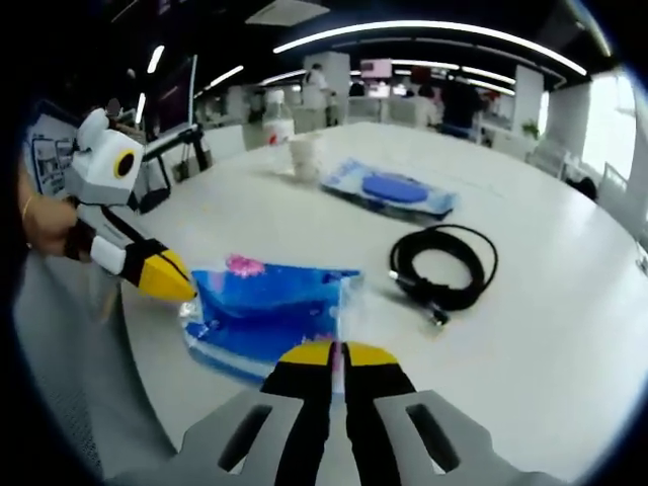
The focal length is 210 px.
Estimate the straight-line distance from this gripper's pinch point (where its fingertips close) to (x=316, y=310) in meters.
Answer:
0.028

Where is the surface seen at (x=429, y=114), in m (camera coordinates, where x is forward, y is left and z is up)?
(2.027, -1.141, 1.571)

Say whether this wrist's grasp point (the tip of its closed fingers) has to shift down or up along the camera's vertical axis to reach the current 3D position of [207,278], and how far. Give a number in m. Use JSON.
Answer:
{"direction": "up", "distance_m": 0.029}

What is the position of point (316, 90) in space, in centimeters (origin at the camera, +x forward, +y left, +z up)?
(277.0, 28.0, 249.5)

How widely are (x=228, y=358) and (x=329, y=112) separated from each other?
12.382 feet

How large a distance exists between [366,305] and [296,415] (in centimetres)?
13.3

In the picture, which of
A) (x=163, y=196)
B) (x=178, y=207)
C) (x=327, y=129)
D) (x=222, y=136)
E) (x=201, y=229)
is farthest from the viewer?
(x=222, y=136)

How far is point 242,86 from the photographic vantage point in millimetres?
3827

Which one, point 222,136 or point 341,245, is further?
point 222,136

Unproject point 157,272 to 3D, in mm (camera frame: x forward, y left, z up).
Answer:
(119, 131, -19)

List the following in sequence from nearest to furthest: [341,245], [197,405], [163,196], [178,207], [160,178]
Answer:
[197,405]
[341,245]
[178,207]
[163,196]
[160,178]

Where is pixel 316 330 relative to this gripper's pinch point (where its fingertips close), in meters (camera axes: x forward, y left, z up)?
(0.005, 0.023, 0.001)

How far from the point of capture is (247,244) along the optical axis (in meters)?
0.245

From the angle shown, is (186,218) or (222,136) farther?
(222,136)

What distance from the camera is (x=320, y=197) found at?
0.325 metres

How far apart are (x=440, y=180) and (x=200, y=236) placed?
1.412 ft

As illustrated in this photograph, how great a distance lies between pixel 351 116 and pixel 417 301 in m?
3.153

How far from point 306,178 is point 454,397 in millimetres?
372

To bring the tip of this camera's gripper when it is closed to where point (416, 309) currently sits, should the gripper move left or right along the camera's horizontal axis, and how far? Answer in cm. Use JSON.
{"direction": "right", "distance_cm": 5.8}

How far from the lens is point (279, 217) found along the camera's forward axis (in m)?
0.288

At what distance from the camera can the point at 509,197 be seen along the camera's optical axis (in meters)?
0.327

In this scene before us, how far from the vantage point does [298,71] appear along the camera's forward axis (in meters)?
3.792

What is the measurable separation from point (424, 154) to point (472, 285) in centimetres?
46.6

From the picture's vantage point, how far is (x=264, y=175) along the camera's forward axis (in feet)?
1.394

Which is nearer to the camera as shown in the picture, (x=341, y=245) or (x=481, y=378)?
(x=481, y=378)

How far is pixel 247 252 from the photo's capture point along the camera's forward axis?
0.233 meters

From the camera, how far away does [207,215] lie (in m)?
0.312
